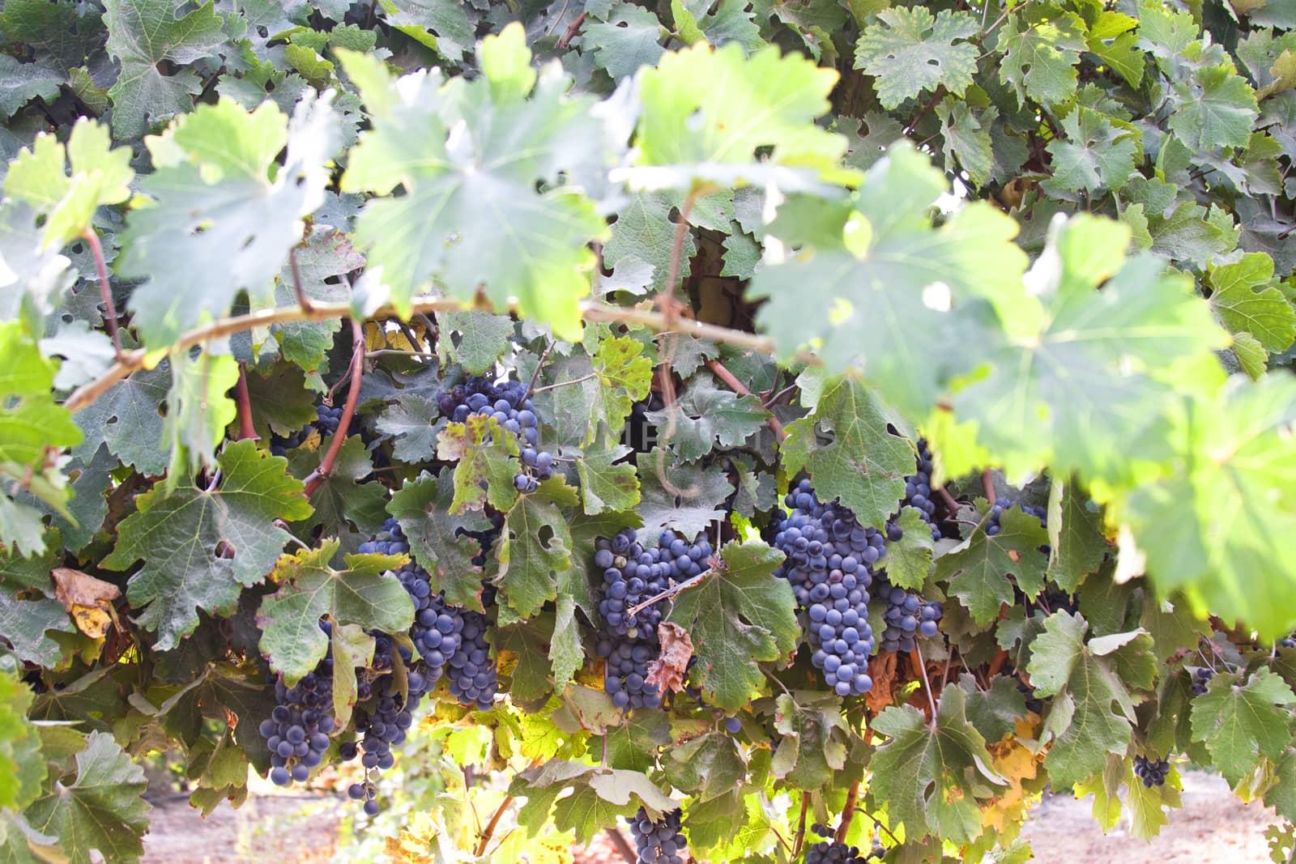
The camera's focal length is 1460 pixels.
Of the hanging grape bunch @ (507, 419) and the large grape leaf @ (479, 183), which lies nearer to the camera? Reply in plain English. For the hanging grape bunch @ (507, 419) versus the large grape leaf @ (479, 183), closer to the camera is the large grape leaf.
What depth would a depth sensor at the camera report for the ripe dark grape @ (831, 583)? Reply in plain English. From where the picture was taken, the ripe dark grape @ (831, 583) is about 104.7 cm away.
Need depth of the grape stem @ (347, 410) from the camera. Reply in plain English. The grape stem @ (347, 410) lies at roughly 104.7 cm from the camera.
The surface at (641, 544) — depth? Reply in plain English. The z-distance from the camera to the surface at (641, 544) is 105.2 cm.
